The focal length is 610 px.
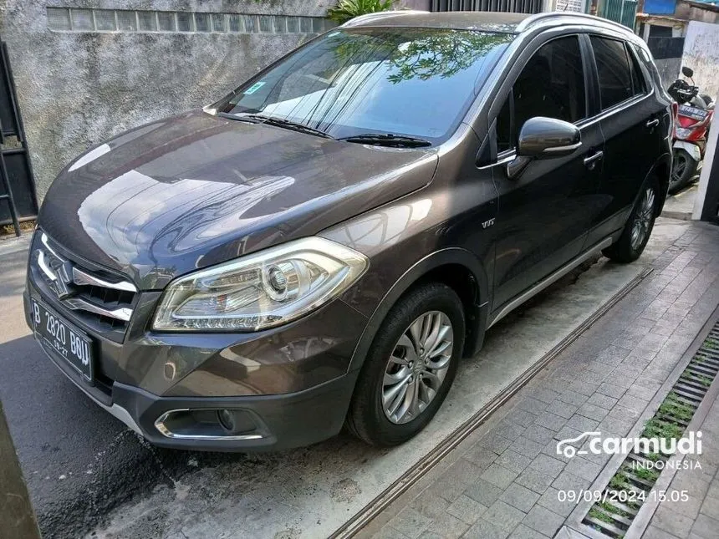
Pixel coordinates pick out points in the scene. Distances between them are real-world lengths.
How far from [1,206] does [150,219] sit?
3.80m

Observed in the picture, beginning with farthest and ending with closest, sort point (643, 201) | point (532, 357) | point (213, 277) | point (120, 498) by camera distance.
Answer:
point (643, 201)
point (532, 357)
point (120, 498)
point (213, 277)

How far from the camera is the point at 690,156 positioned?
745 centimetres

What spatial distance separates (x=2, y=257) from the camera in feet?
16.2

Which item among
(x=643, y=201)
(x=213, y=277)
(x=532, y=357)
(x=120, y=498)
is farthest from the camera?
(x=643, y=201)

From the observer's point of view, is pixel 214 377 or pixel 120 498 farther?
pixel 120 498

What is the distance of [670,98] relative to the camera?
16.2ft

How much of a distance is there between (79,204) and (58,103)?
369cm

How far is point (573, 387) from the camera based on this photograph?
3291 millimetres

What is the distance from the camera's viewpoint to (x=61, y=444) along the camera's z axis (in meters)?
2.77

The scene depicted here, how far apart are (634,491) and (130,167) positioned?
102 inches

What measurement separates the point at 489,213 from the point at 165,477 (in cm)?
186

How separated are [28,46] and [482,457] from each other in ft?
16.8

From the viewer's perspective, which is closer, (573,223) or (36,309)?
(36,309)

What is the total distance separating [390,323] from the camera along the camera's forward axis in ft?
8.00

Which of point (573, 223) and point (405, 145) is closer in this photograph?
point (405, 145)

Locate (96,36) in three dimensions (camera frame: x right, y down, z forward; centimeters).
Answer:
(-247, -219, 571)

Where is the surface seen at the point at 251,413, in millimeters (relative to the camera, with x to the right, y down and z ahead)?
(-382, 507, 2150)

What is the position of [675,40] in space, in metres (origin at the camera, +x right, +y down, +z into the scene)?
(7.08, -5.14, 13.68)

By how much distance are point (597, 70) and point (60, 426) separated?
3.67 m

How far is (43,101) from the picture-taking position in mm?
5504

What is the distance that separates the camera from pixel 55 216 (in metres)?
2.58

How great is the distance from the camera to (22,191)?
5.41 meters
